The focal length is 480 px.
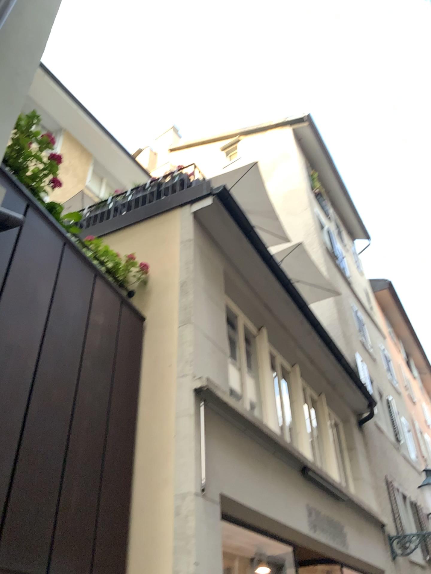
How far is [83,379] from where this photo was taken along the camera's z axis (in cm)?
352

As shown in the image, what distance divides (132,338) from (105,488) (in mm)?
1371

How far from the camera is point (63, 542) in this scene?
9.40 ft

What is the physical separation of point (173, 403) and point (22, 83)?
2.69 m

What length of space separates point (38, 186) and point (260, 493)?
338 cm

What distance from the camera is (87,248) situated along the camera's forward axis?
461 cm

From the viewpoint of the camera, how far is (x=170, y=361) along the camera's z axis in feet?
14.0

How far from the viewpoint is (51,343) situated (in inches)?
129

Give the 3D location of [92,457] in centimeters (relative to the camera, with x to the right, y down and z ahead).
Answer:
(-88, 121, 339)

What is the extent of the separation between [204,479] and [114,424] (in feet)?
2.73

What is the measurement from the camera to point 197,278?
4.87m

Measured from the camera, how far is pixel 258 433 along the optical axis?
4883mm

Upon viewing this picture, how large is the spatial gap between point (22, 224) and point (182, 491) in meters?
2.24

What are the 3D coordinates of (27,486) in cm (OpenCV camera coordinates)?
(-107, 114, 272)

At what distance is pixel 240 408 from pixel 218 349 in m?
0.61

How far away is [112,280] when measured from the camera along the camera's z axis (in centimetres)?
468

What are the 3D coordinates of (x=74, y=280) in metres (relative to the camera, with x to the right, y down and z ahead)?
(-1.10, -0.04, 3.73)

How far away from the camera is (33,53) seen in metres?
3.49
